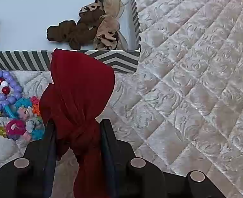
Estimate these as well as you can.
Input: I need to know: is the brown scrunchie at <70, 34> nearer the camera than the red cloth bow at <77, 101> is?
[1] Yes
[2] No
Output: [2] No
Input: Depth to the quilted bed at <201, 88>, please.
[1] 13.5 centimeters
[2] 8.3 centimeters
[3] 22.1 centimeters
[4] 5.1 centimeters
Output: [3] 22.1 centimeters
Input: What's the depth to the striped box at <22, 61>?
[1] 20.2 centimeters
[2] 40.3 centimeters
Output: [1] 20.2 centimeters
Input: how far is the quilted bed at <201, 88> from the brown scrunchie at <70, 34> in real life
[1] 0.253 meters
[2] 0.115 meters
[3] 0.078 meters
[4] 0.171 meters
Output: [4] 0.171 meters
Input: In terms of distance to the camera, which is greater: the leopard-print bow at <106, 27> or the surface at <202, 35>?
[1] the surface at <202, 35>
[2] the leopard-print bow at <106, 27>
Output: [1] the surface at <202, 35>
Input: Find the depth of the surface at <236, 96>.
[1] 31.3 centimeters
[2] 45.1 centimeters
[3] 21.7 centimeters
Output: [3] 21.7 centimeters
